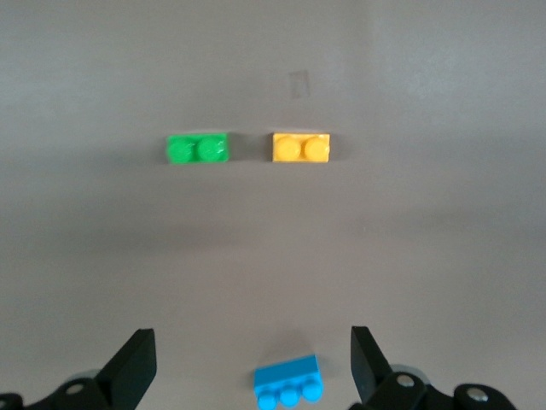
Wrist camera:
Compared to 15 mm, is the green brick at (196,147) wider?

yes

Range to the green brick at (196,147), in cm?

~35.7 cm

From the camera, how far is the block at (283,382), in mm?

~458 mm

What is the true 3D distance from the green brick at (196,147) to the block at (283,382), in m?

~0.338 m

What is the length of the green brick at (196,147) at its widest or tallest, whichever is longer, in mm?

~67 mm

